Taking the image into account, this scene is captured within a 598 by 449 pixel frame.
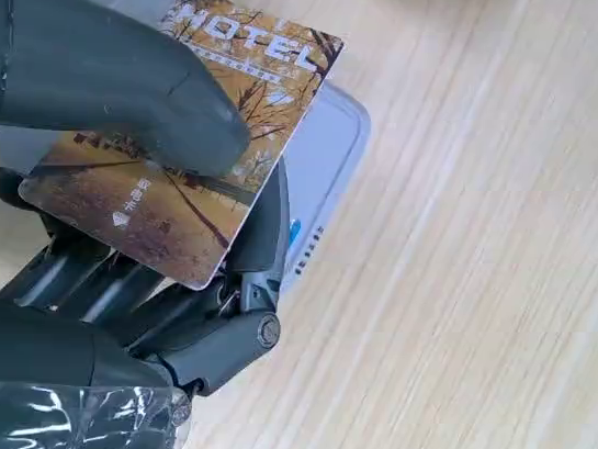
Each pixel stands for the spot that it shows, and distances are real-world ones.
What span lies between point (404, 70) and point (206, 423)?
0.570 feet

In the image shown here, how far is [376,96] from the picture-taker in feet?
0.691

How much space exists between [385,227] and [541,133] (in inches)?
3.61

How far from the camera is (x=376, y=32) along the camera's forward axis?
0.208 meters

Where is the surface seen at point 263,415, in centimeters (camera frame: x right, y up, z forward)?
(-1.6, -8.3, 20.3)

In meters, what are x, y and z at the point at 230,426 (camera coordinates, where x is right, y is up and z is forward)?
(-0.029, -0.087, 0.200)

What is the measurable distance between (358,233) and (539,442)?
0.507 ft

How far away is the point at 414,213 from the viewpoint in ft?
0.724

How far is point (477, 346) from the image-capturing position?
240mm

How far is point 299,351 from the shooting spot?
203 millimetres

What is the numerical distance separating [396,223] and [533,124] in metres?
0.084

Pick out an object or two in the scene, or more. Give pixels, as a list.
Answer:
- card (175, 209)

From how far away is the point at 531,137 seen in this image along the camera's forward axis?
0.239m

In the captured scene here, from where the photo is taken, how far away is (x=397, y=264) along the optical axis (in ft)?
0.719

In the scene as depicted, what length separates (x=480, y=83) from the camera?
0.227 m
